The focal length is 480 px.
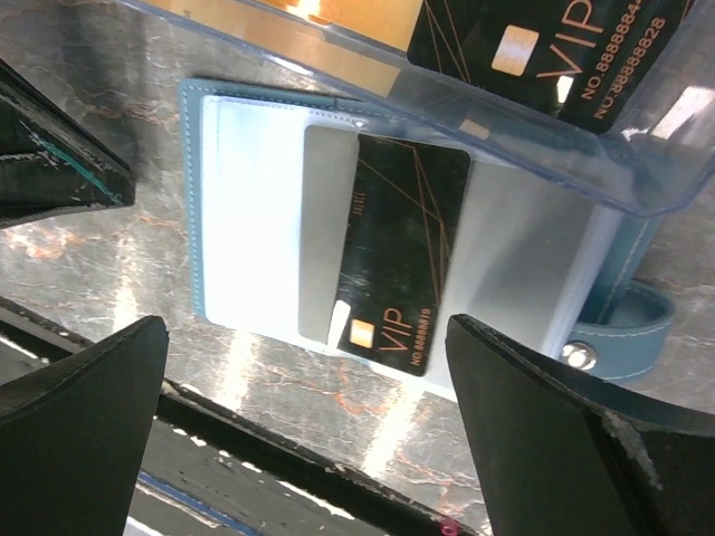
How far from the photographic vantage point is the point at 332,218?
167 mm

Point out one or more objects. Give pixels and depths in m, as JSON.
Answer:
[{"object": "black VIP credit card", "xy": [403, 252], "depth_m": 0.164}, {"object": "teal card holder", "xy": [253, 212], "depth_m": 0.176}]

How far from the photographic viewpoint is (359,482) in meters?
0.251

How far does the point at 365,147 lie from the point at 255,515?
236 millimetres

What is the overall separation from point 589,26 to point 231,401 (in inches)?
8.41

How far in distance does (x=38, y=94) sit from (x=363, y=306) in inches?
5.23

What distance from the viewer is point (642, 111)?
14.1 cm

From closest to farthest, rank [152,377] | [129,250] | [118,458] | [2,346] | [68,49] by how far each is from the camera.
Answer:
[118,458] < [152,377] < [68,49] < [129,250] < [2,346]

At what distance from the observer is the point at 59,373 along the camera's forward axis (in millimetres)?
90

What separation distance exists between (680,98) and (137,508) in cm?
36.1

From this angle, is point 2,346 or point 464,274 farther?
point 2,346

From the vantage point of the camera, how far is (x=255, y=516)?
284 millimetres

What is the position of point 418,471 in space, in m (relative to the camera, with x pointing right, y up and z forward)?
(0.028, -0.096, 0.230)

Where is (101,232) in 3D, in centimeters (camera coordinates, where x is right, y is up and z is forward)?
(-12.0, 1.7, 21.5)

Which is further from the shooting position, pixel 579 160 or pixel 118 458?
pixel 579 160

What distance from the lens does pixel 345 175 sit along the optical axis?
0.525 feet

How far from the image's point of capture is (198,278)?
200 mm

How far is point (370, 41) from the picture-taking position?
5.81 inches
